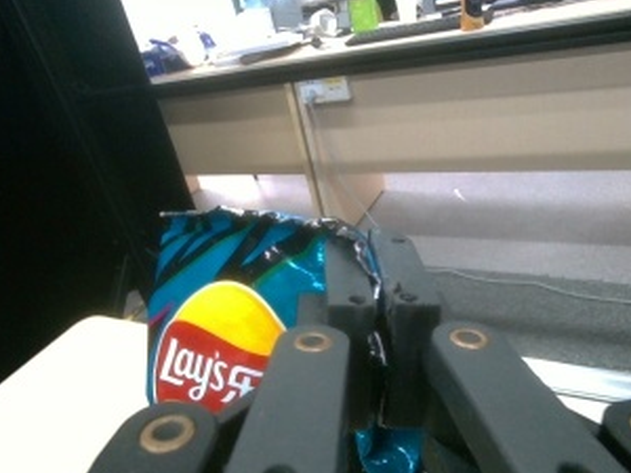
Please determine whether pixel (15, 280) is closer to the camera than pixel (617, 190). Write 1 for yes and 0 for no. Answer: 1
what's the real distance pixel (617, 190) to pixel (449, 183)
Use a full sentence. Answer: Pixel (617, 190) and pixel (449, 183) sit about 0.66m from each other.
From this vantage point, how far off is pixel (474, 383)? Use a full sentence. Answer: The range from the camera to pixel (474, 383) is 0.06m.
How far into the scene is pixel (68, 179), counting from the camera? Use a full sentence. Answer: The estimated depth of pixel (68, 179) from the camera is 1.34m.
Depth to pixel (1, 59), please. Use a full sentence. Answer: Seen from the camera, pixel (1, 59) lies at a depth of 1.15m.
Pixel (449, 183) further away than pixel (430, 49)? Write 1 for yes and 0 for no. Answer: 1
